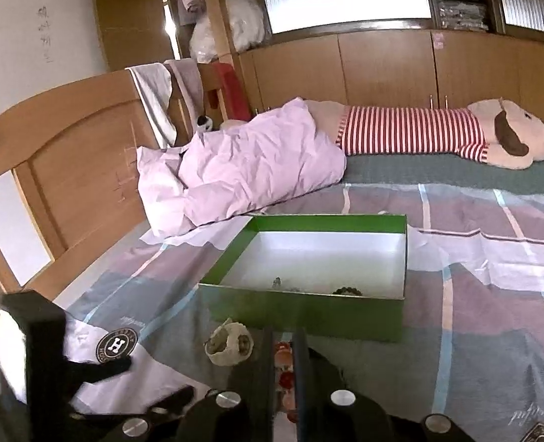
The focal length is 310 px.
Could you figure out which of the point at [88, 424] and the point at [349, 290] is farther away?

The point at [349, 290]

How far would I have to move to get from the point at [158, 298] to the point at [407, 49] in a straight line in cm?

120.7 centimeters

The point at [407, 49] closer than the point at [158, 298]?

No

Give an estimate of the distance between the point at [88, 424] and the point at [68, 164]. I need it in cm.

63.9 centimeters

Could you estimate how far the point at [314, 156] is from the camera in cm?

77.1 centimeters

